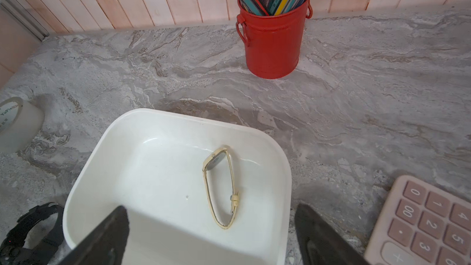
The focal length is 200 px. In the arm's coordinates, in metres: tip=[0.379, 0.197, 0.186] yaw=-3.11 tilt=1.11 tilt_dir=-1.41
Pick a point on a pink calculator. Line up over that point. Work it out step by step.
Pink calculator: at (437, 241)
Going straight down, the gripper lands at: (250, 242)
Error right in the picture: about 0.174 m
Error up in the picture: about 0.000 m
Picture right, in the arm's axes = (cos(yaw), sin(yaw)) = (cos(-3.11), sin(-3.11)) = (-1.000, -0.032)
Picture up, in the arm's axes = (-sin(yaw), cos(yaw)) = (0.032, -1.000)
Move = error right * picture right + error up * picture up = 0.174 * (-1.000, -0.032) + 0.000 * (0.032, -1.000) = (-0.174, -0.006) m
New position = tip + move = (0.379, 0.197) + (-0.174, -0.006) = (0.205, 0.191) m
Distance to move = sqrt((-0.174)^2 + (-0.006)^2) = 0.174 m
Lined up before the move (within 0.02 m)? 0.174 >= 0.02, so no
